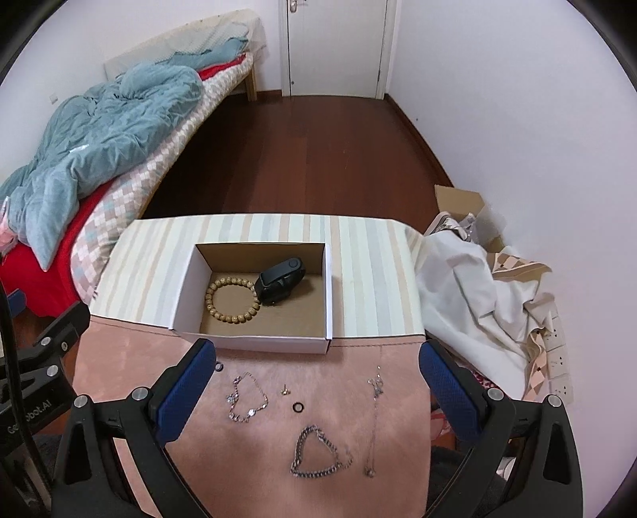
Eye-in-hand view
- What is the range offset of the point at <446, 112> behind the point at <349, 468>? [inches] Return JSON.
- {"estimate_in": 29.7}
- Which one is more in the foreground, the point at <343, 133> or the point at <233, 401>? Return JSON.
- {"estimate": "point at <233, 401>"}
- What's the distance from my viewpoint to the point at <313, 149>? [inches] Return JSON.
- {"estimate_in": 51.3}
- distance camera the point at <301, 149>
[inches] Return JSON.
- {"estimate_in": 51.2}
